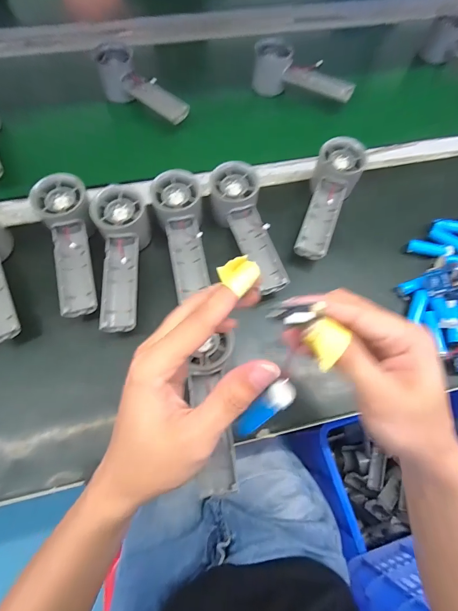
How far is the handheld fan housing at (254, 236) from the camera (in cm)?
36.6
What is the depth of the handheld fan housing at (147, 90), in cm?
46.8
